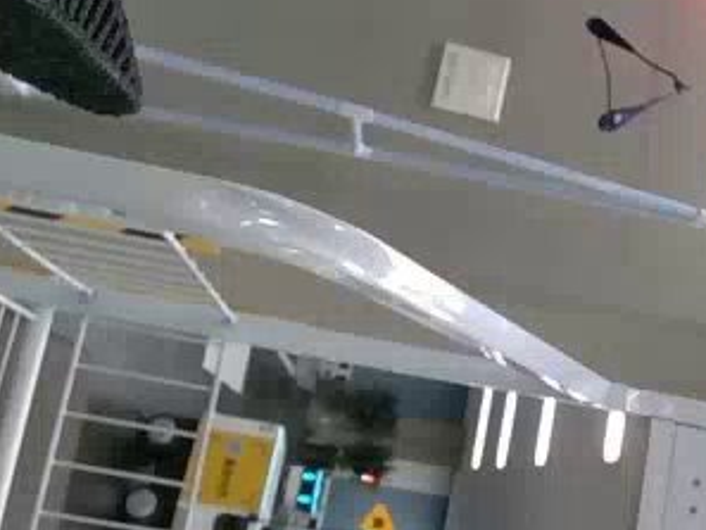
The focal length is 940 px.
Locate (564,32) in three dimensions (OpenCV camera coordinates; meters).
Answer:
(0.380, -0.418, 1.671)

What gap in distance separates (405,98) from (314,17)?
0.212 m

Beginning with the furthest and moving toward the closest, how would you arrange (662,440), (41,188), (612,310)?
(612,310), (662,440), (41,188)

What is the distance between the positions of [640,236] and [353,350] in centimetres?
116.6

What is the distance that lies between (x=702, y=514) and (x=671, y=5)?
1389 millimetres

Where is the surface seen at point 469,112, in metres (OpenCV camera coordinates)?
(0.204, -0.262, 1.630)

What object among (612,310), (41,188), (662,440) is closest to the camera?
(41,188)

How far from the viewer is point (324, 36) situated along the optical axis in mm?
1675

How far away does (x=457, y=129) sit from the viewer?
5.343 feet

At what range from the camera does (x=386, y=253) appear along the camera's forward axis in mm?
313

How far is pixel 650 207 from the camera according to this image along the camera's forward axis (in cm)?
137.9

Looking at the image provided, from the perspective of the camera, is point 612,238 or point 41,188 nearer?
point 41,188

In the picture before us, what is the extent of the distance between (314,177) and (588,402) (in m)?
1.151

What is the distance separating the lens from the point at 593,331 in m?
1.739

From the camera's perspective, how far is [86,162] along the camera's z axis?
0.277m

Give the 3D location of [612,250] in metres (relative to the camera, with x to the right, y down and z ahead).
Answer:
(0.445, -0.025, 1.570)

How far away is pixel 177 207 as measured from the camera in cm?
27.6

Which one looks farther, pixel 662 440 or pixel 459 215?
pixel 459 215

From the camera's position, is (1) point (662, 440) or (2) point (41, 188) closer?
(2) point (41, 188)

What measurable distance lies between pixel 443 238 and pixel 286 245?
1309mm

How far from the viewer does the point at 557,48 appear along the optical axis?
65.49 inches

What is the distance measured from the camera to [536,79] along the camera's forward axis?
5.411 ft

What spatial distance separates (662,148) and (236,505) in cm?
350.8
